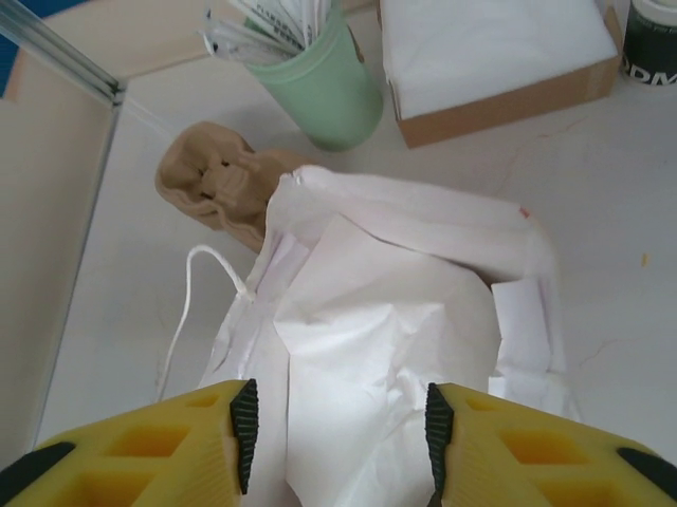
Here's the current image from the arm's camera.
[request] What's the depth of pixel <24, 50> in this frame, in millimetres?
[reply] roughly 666 mm
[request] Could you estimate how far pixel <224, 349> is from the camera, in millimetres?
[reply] roughly 197 mm
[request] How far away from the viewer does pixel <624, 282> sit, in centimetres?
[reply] roughly 35.8 cm
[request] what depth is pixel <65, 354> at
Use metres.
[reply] roughly 0.601 m
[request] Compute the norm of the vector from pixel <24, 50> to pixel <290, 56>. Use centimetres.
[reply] roughly 51.9 cm
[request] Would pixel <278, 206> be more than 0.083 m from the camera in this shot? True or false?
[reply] true
